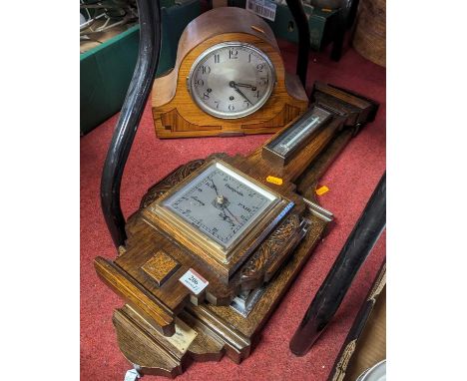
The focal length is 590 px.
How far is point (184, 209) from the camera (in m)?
0.82
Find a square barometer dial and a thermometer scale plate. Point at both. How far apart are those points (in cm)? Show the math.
Square barometer dial: at (218, 206), depth ≈ 83.1 cm
Thermometer scale plate: at (295, 136), depth ≈ 98.5 cm
Gap across the image ≈ 17.0 cm
Depth gap = 98.5 - 83.1 = 15.4 cm
Distance = √(gap across the image² + depth gap²) = √(17.0² + 15.4²) = 22.9 cm
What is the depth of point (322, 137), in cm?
100.8
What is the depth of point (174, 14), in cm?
110.3
